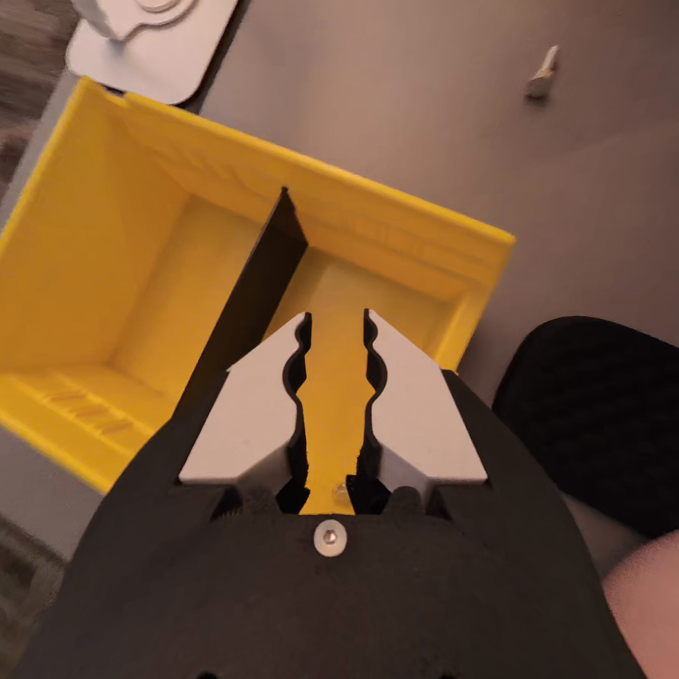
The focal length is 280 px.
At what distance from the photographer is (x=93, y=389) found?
0.750 ft

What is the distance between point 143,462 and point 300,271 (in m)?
0.210

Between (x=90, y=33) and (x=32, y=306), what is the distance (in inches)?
12.84

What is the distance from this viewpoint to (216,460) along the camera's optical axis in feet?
0.221

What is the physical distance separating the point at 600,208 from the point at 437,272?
0.514 feet

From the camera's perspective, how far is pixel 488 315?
23.4cm

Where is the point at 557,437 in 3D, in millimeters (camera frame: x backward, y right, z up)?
(-205, 156, -70)

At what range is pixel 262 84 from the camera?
0.279 meters

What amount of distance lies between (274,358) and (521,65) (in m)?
0.333

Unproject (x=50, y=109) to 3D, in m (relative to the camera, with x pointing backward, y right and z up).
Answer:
(-0.313, -0.317, 0.253)

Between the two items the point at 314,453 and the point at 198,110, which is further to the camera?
the point at 198,110

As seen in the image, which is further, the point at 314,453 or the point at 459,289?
the point at 314,453

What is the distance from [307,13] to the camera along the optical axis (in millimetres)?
277

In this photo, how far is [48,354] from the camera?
226 mm

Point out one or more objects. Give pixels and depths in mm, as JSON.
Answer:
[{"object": "yellow bin", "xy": [404, 205], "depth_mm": 148}, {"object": "grey table", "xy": [404, 92], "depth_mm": 258}, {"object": "bolt", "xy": [543, 73], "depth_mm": 229}, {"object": "black divider", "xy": [268, 272], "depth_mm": 214}]

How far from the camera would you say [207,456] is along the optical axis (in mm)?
68

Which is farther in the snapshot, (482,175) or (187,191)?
(187,191)

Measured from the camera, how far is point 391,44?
0.263 meters
